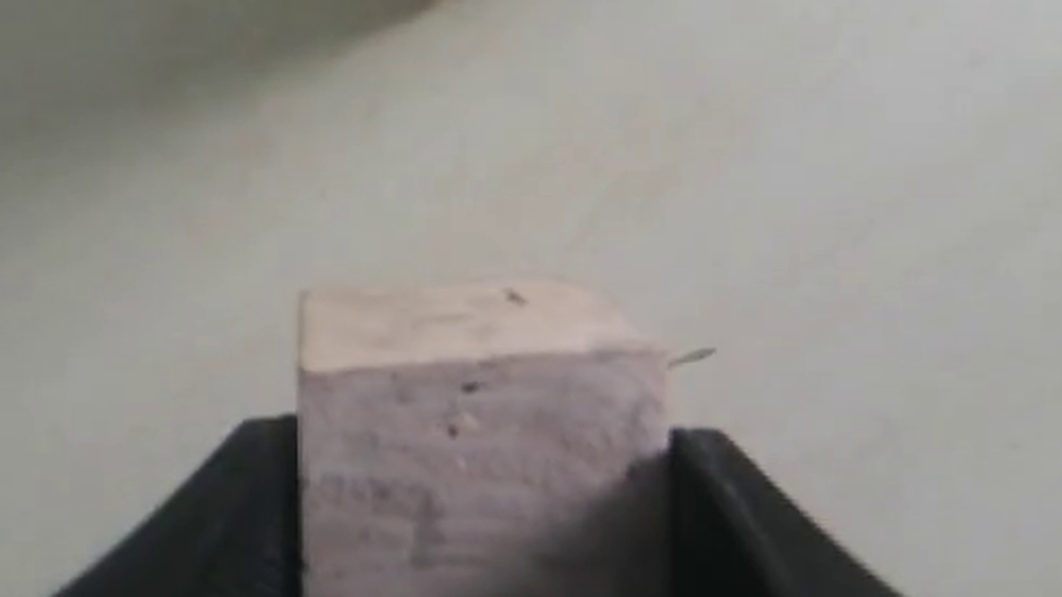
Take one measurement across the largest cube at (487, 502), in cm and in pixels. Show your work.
Real size ≈ 3.7 cm
Opposite edges: (302, 509), (664, 497)
Size in the image = √((664 − 302)² + (509 − 497)²) = 362 px
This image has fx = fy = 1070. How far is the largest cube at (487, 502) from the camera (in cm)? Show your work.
Distance = focal length × real size / size in the image = 1070 × 3.7 / 362 = 10.9 cm
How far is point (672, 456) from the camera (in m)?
0.11
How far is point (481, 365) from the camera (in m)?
0.11
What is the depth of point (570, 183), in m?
0.28
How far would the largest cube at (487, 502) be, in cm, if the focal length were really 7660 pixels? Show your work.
Distance = focal length × real size / size in the image = 7660 × 3.7 / 362 = 78.3 cm
